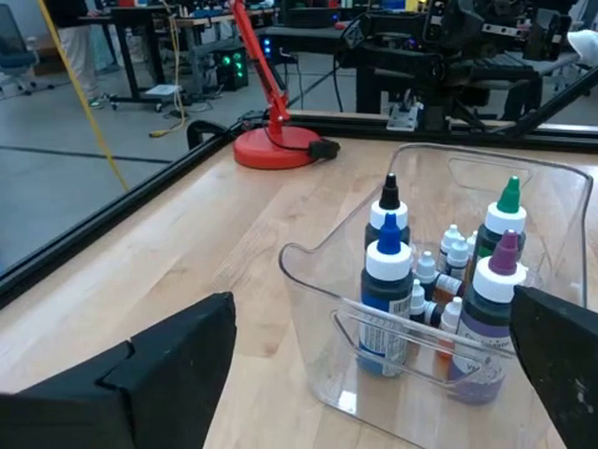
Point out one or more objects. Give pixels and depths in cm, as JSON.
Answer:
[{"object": "black-topped bottle", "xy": [389, 198], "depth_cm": 26.2}, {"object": "blue-topped bottle", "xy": [389, 270], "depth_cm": 23.6}]

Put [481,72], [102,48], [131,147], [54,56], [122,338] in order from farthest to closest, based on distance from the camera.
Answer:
[54,56] → [102,48] → [131,147] → [481,72] → [122,338]

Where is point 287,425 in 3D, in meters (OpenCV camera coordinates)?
(-0.007, 0.128, 0.255)

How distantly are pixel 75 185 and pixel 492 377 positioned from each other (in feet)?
9.580

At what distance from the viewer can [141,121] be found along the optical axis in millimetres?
3828

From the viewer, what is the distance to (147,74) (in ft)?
13.972

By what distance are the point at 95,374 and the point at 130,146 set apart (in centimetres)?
349.9

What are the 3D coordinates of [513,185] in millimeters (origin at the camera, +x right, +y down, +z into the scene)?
(138, -25, 248)

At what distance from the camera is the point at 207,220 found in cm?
49.8

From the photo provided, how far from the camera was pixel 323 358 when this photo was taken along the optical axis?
0.241 m

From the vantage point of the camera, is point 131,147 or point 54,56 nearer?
point 131,147

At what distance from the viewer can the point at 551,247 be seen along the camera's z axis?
0.348m

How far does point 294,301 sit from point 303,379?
3.59 inches

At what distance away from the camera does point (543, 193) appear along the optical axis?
0.347m

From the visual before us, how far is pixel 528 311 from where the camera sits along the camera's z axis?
0.091 metres

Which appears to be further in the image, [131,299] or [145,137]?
[145,137]

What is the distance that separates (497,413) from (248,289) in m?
0.233

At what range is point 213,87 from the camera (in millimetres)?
4257
